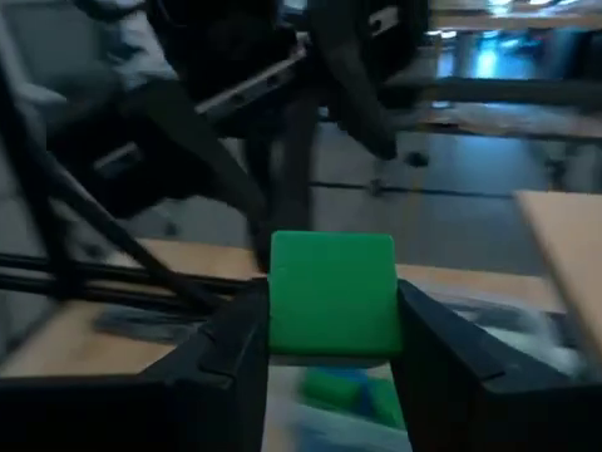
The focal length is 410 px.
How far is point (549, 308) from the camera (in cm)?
59.1
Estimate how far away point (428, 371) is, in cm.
7.5
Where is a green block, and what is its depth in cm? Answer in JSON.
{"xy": [334, 295], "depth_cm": 8.7}
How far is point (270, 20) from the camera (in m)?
0.19
